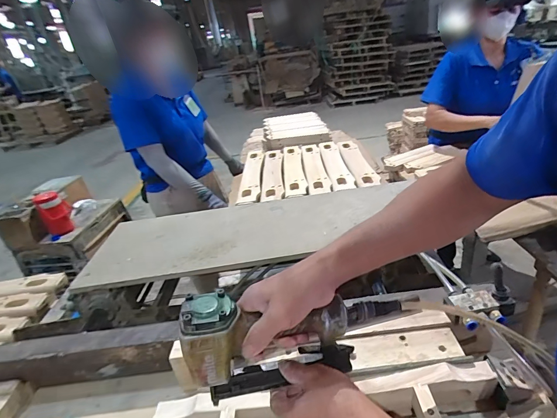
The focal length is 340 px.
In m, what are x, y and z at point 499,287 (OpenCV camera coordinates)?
(0.354, 0.125, 0.516)

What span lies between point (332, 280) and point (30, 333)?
717 millimetres

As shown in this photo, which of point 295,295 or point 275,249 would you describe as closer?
point 295,295

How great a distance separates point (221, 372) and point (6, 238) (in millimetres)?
1777

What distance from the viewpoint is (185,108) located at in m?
1.39

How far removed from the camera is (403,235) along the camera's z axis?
40.1 cm

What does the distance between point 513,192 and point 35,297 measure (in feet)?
3.64

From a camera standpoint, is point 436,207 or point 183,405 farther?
point 183,405

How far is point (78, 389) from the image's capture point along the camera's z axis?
63.7 cm

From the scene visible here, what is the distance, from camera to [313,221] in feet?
2.68

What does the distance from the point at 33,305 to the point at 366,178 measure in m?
0.98

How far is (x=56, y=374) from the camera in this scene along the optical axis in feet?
2.09

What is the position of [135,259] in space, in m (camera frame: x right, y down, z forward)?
(-0.308, 0.110, 0.768)

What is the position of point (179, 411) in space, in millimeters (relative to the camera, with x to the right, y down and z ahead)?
(-139, 287, 495)

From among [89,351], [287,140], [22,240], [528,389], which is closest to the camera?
[528,389]

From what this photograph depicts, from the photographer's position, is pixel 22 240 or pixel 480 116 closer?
pixel 480 116

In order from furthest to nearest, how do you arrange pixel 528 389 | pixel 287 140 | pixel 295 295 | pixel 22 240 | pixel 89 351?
pixel 22 240 > pixel 287 140 > pixel 89 351 > pixel 528 389 > pixel 295 295

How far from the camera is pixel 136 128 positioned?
1.23 metres

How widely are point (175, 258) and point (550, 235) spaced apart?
1.08 m

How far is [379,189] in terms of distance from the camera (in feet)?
2.91

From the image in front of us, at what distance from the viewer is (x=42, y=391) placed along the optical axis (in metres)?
0.64

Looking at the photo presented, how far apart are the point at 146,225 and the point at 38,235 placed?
1148 millimetres

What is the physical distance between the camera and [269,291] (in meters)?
0.39
